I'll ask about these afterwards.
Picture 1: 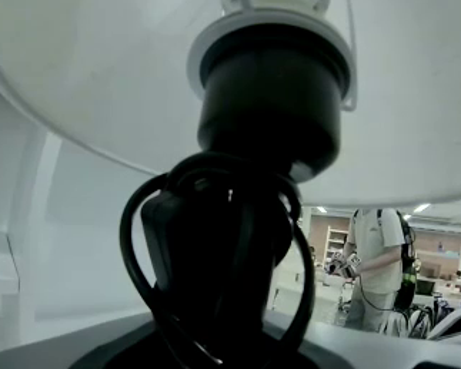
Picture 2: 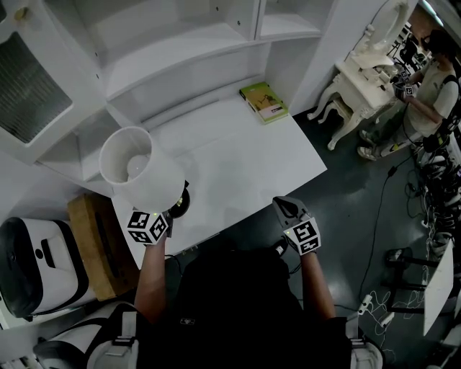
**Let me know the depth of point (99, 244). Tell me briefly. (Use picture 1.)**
Roughly 41.2cm from the viewpoint.

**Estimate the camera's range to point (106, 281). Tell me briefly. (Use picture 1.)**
About 41.8cm from the camera.

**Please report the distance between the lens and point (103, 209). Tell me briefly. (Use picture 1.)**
Estimated at 42.5cm.

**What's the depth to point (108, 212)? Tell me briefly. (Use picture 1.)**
The depth is 43.5cm.

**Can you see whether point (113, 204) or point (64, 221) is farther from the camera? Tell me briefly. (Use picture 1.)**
The more distant is point (113, 204).

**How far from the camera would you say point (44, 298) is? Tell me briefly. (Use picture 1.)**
I'd say 29.6cm.

